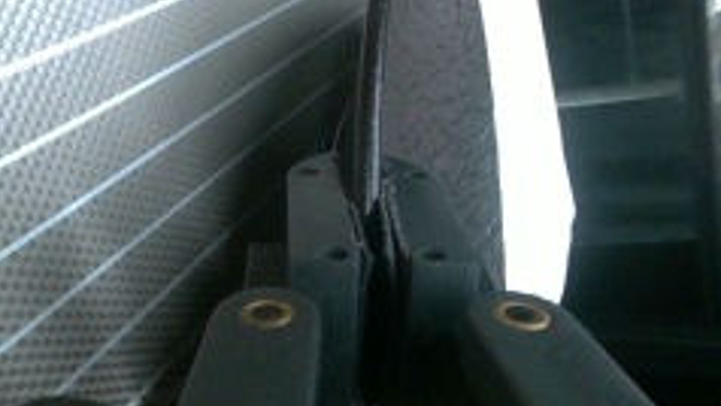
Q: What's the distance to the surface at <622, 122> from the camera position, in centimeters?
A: 163.7cm
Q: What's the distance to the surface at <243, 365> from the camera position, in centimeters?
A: 6.4cm
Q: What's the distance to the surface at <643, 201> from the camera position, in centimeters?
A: 149.7cm
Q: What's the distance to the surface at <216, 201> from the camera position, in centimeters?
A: 14.8cm
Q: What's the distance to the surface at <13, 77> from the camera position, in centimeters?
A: 10.5cm
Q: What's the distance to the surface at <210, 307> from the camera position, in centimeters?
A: 14.5cm
